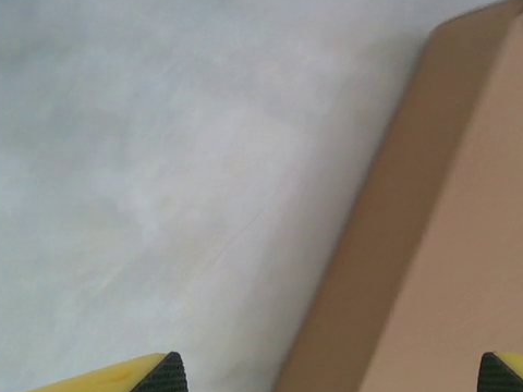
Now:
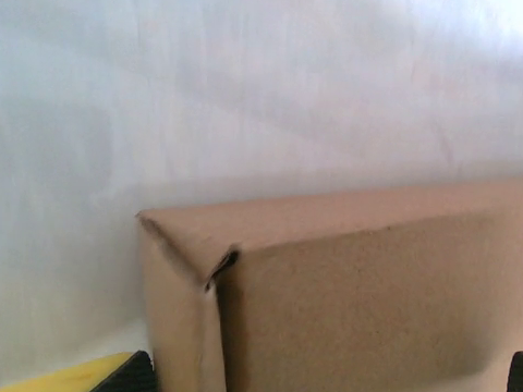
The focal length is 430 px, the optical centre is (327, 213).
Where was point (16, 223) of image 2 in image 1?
[221, 298]
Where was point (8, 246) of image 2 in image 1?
[216, 310]
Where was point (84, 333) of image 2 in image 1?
[247, 358]
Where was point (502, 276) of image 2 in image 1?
[497, 335]
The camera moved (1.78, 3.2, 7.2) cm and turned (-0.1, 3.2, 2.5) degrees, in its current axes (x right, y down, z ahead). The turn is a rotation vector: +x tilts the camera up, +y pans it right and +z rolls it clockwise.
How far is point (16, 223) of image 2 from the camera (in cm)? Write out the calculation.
Same point in image 1: (221, 298)
Lens distortion: small
Without the rotation = (221, 298) rotated by (0.1, -3.2, -2.5) degrees = (199, 304)
Parallax in x = 199 - 16 = 183 px
Pixels from centre = 199 - 327 = -128 px
Depth = (focal length * move right - pixels from centre * move ahead) / parallax = (430 * 1.78 - (-128) * 7.2) / 183 = (765.4 - (-921.6)) / 183 = 1687 / 183 = 9.2 cm
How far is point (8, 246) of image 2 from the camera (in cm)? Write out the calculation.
Same point in image 1: (216, 310)
Lens distortion: small
Without the rotation = (216, 310) rotated by (0.1, -3.2, -2.5) degrees = (194, 316)
Parallax in x = 194 - 8 = 186 px
Pixels from centre = 194 - 327 = -133 px
Depth = (focal length * move right - pixels from centre * move ahead) / parallax = (430 * 1.78 - (-133) * 7.2) / 186 = (765.4 - (-957.6)) / 186 = 1723 / 186 = 9.3 cm
